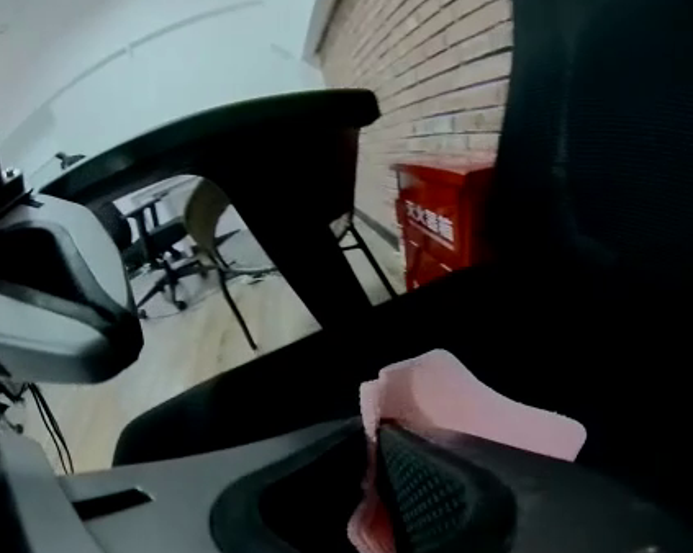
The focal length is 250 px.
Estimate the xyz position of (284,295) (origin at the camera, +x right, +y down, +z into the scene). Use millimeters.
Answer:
(-324, 96, 1274)

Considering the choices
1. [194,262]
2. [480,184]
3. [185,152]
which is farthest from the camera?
[194,262]

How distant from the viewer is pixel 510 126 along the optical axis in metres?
0.18

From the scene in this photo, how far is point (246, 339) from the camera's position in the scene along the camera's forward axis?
101.8 centimetres

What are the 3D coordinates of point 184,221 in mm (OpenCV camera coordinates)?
(-357, -122, 496)

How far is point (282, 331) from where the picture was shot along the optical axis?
102.3 cm

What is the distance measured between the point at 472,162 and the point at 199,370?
3.749 ft

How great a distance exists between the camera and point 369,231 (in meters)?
1.88

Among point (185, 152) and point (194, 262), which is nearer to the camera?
point (185, 152)

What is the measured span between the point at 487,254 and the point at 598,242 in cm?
29.4

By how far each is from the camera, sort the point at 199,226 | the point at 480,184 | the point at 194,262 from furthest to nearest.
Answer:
the point at 194,262 → the point at 199,226 → the point at 480,184

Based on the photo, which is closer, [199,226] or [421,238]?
[199,226]

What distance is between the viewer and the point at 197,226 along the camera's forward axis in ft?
1.69

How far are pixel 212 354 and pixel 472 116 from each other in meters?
1.26

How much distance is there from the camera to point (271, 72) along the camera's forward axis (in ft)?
6.21

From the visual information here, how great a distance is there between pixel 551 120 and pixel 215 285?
5.974ft

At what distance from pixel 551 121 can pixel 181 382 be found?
48.87 inches

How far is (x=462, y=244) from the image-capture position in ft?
1.43

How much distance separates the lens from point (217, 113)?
130 millimetres

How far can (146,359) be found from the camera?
3.495 ft

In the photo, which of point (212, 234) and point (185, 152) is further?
point (212, 234)

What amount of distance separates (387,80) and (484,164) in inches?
32.74

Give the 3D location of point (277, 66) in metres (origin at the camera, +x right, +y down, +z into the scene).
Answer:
(-0.661, -1.915, 1.872)
